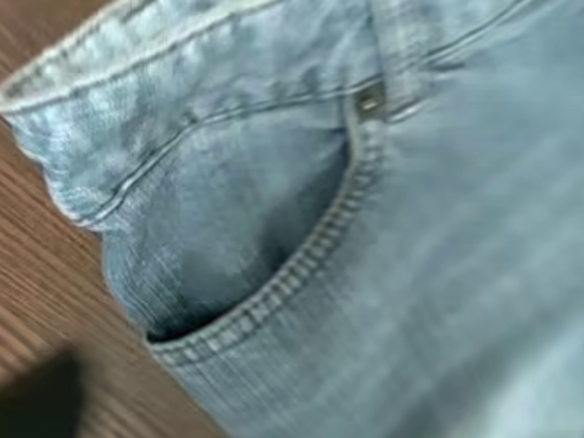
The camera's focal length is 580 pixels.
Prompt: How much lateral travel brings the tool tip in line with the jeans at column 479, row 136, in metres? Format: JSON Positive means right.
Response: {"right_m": 0.043}

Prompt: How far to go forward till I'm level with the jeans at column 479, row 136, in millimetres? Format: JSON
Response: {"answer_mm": 115}

